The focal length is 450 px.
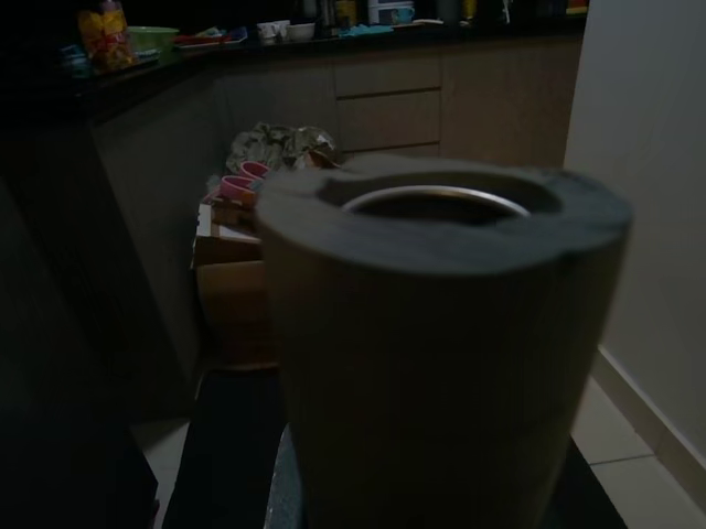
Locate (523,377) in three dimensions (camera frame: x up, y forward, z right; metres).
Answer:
(-0.018, 0.068, 0.026)

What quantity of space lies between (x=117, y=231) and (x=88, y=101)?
22.9 cm

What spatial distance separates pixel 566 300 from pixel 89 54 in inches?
63.39

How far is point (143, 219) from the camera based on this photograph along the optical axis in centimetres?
91.3

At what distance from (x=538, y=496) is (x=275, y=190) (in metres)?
0.077

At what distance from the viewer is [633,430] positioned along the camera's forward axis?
0.920m

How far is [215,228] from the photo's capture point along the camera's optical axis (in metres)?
1.114

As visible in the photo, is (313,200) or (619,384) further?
(619,384)

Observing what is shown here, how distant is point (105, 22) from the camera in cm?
124.4

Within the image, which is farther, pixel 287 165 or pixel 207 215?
pixel 287 165

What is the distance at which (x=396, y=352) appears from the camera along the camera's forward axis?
6.3cm

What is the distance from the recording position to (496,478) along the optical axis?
0.074 meters

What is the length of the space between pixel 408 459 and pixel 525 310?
30mm

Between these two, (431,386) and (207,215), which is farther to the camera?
(207,215)

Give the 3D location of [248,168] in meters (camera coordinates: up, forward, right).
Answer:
(0.248, 1.230, -0.285)

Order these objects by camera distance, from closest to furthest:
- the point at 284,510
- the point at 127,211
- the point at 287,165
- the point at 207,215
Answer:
the point at 284,510 < the point at 127,211 < the point at 207,215 < the point at 287,165

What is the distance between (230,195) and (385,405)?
1098mm

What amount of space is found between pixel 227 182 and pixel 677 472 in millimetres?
1104

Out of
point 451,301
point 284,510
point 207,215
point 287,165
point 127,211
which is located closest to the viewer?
point 451,301

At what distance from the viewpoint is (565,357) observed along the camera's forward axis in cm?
7.1

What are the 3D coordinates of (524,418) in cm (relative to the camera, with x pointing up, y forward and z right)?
(-2.6, 7.1, 2.7)

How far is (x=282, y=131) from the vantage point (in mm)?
1656

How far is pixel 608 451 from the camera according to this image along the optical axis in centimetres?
91.6
